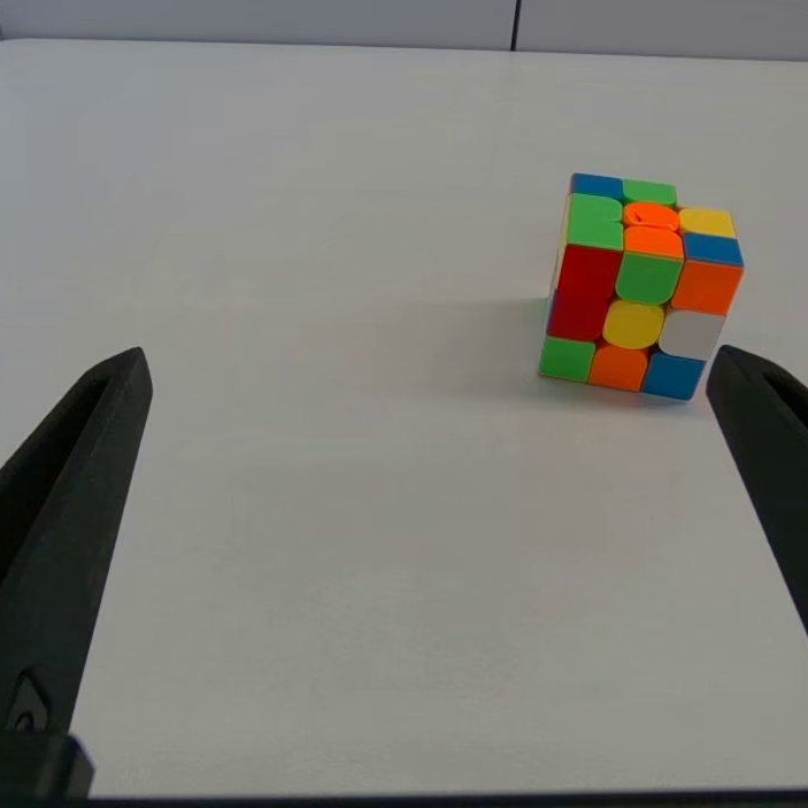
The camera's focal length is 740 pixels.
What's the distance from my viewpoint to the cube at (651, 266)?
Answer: 9.1 in
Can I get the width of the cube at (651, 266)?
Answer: 2.2 in
